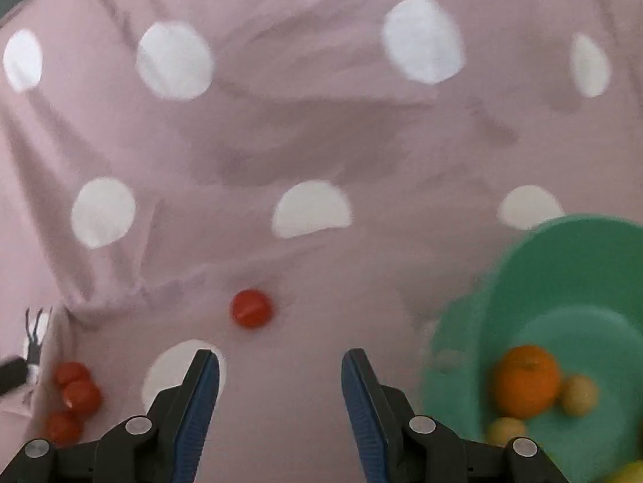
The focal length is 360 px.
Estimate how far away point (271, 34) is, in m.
0.23
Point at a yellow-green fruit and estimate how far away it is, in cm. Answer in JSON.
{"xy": [504, 429], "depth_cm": 14.0}
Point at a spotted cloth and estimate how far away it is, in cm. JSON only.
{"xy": [331, 108], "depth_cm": 26.1}
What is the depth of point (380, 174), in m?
0.29
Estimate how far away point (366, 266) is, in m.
0.23
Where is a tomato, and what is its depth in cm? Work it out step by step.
Position in the image: (251, 309)
Edge pixels: (230, 309), (274, 309)
Apparent span = 274 - 230 = 44 px
Actual span ~ 3.1 cm
Distance = focal length * actual span / apparent span = 360 * 3.1 / 44 = 25.4 cm
